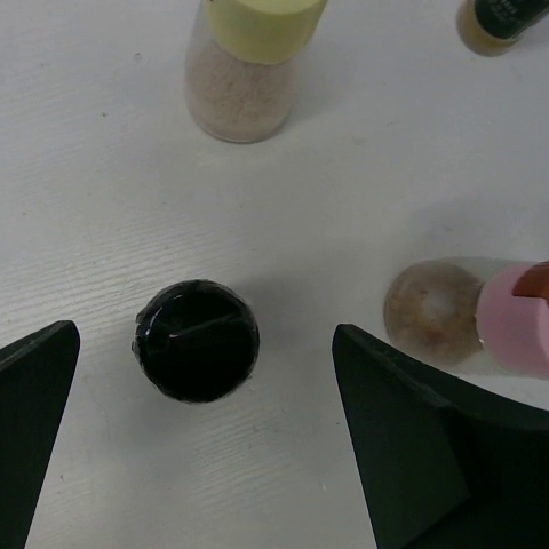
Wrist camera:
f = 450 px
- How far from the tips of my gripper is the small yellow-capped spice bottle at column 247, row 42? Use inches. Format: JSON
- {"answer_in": 4.4}
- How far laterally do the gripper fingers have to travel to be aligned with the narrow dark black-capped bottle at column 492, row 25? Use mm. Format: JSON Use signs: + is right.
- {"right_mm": 159}
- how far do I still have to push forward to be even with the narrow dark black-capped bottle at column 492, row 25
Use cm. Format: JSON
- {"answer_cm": 19.2}
